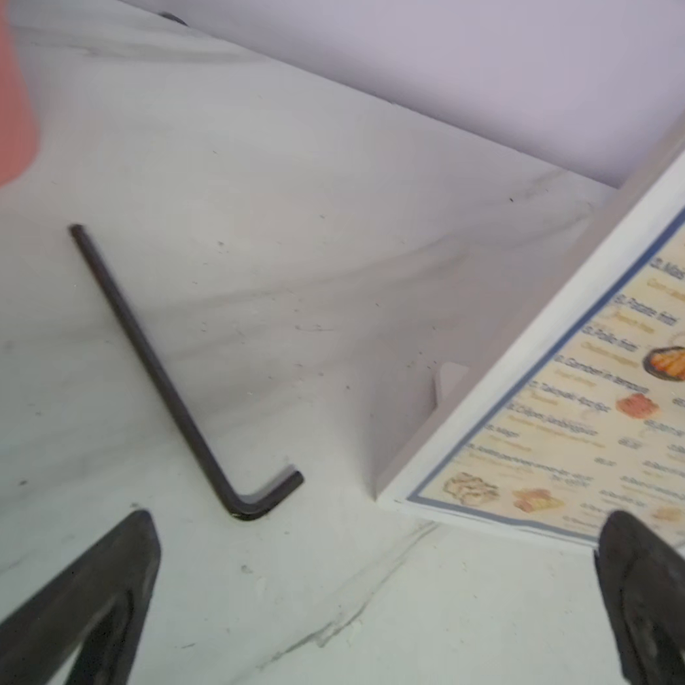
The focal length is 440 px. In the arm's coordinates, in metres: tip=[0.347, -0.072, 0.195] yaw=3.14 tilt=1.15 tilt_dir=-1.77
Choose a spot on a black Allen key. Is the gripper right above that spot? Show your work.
Black Allen key: at (169, 392)
Going straight down, the gripper lands at: (254, 595)
Offset right in the picture ≈ -0.064 m
Offset up in the picture ≈ 0.088 m
Picture right, in the arm's axes = (cos(yaw), sin(yaw)) = (cos(3.14), sin(3.14)) = (-1.000, 0.002)
Picture up, in the arm's axes = (-sin(yaw), cos(yaw)) = (-0.002, -1.000)
Move = offset right × picture right + offset up × picture up = -0.064 × (-1.000, 0.002) + 0.088 × (-0.002, -1.000) = (0.064, -0.088) m
New position = tip + move = (0.347, -0.072) + (0.064, -0.088) = (0.411, -0.160) m
Length of the move = √(0.064² + (-0.088)²) = 0.109 m
Lined up (within 0.02 m)? 0.109 ≥ 0.02, so no
